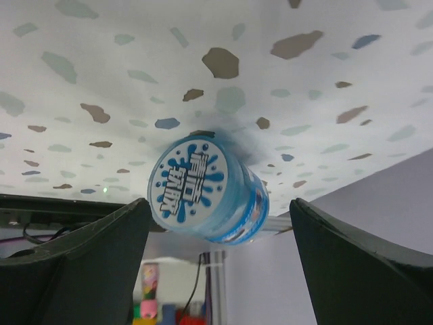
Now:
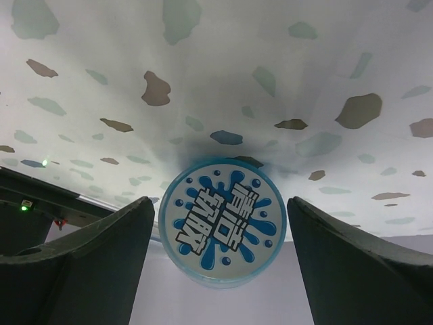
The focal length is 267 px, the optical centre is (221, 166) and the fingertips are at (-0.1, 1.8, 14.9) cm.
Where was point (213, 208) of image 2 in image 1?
[179, 178]
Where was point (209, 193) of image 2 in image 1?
[175, 169]
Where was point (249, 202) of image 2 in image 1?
[202, 164]
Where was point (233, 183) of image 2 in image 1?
[190, 155]
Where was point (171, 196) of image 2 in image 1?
[153, 181]
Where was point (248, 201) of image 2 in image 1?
[202, 163]
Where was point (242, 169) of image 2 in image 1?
[194, 141]
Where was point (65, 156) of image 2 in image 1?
[98, 178]
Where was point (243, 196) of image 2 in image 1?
[198, 161]
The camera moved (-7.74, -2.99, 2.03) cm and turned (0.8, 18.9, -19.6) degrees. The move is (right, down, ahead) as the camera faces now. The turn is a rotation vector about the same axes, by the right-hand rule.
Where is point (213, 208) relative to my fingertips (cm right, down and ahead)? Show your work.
In image 1: (179, 178)
Lens distortion: small
Corrected for the turn = (179, 178) rotated by (-0.8, -18.9, 19.6) degrees = (79, 151)
Disparity in x = 79 - 213 = -134 px
Pixels from centre = 79 - 221 = -142 px
Depth = (focal length × move right - pixels from centre × move ahead) / disparity = (267 × (-7.74) - (-142) × 2.03) / (-134) = (-2066.58 - (-288.26)) / (-134) = -1778.32 / (-134) = 13.3 cm
Right of the camera = (x - centre x) × depth / focal length = (213 - 221) × 13.3 / 267 = -0.4 cm
Down from the camera = (y - centre y) × depth / focal length = (208 - 166) × 13.3 / 267 = 2.1 cm
From the fingertips = (right, down, depth) - fingertips = (-0.4, 2.1, 13.3) - (-0.1, 1.8, 14.9) = (-0.3, 0.3, -1.6) cm
Would closing now pinch that exact spot? maybe
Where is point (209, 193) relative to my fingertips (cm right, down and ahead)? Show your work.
In image 1: (175, 169)
Lens distortion: small
Corrected for the turn = (175, 169) rotated by (-0.8, -18.9, 19.6) degrees = (78, 140)
Disparity in x = 78 - 209 = -131 px
Pixels from centre = 78 - 221 = -143 px
Depth = (focal length × move right - pixels from centre × move ahead) / disparity = (267 × (-7.74) - (-143) × 2.03) / (-131) = (-2066.58 - (-290.29)) / (-131) = -1776.29 / (-131) = 13.6 cm
Right of the camera = (x - centre x) × depth / focal length = (209 - 221) × 13.6 / 267 = -0.6 cm
Down from the camera = (y - centre y) × depth / focal length = (193 - 166) × 13.6 / 267 = 1.4 cm
From the fingertips = (right, down, depth) - fingertips = (-0.6, 1.4, 13.6) - (-0.1, 1.8, 14.9) = (-0.5, -0.4, -1.3) cm
Would closing now pinch that exact spot? maybe
